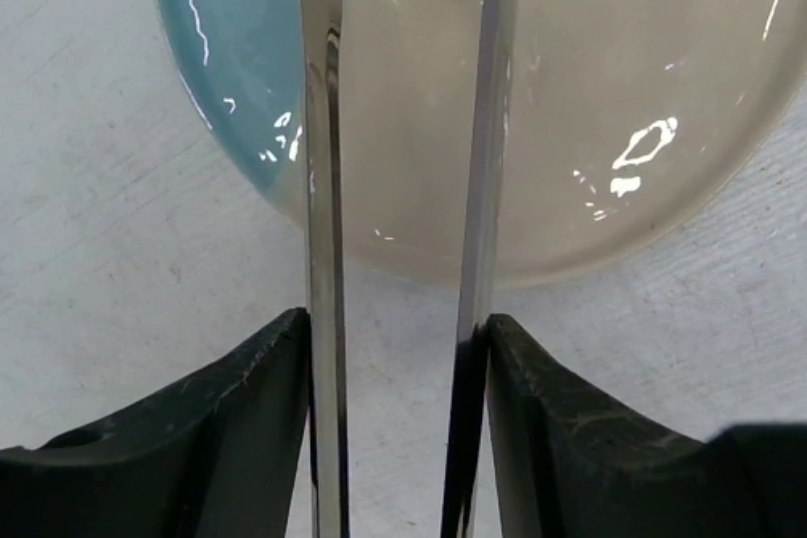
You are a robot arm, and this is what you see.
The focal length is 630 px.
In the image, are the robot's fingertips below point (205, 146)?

Yes.

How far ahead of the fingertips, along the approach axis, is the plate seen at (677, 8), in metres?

0.091 metres forward.

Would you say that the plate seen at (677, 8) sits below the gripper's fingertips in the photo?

No.

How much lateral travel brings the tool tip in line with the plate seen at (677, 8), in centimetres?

Should be 8.0 centimetres right.

